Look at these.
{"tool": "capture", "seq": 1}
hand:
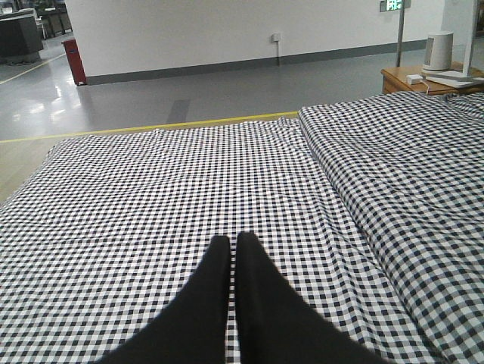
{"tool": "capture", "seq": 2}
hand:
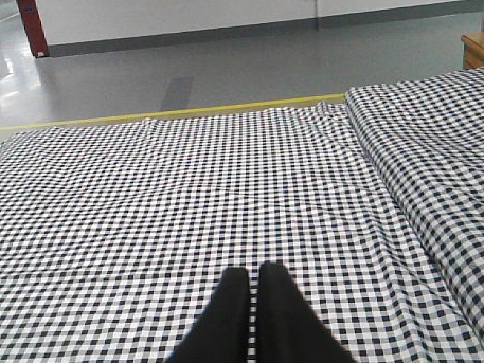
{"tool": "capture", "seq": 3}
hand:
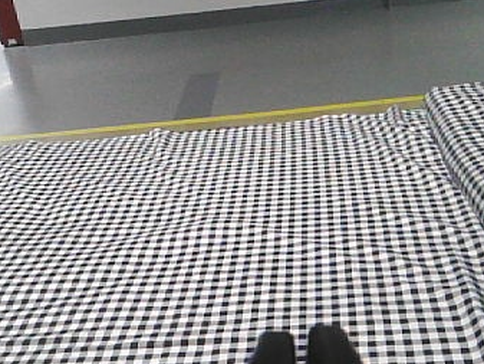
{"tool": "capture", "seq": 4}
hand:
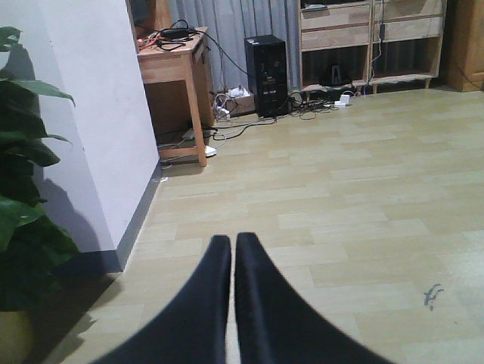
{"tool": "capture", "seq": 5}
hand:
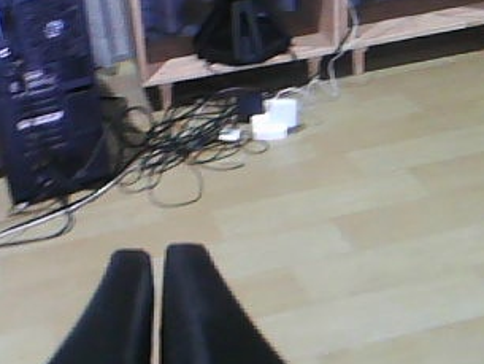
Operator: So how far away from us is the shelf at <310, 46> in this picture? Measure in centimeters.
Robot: About 233.1 cm.
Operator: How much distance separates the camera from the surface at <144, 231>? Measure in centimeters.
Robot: About 177.7 cm.
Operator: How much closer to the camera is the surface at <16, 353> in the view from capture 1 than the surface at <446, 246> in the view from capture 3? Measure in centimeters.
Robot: 34.8 cm.
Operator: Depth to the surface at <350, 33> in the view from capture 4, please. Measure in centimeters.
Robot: About 312.3 cm.
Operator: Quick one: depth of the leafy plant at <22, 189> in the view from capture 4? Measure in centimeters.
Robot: About 92.9 cm.
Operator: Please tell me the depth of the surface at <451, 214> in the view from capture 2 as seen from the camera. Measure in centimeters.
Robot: About 81.8 cm.
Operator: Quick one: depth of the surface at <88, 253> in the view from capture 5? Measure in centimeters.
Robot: About 171.4 cm.
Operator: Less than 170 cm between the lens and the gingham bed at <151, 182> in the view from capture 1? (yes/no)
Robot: Yes.
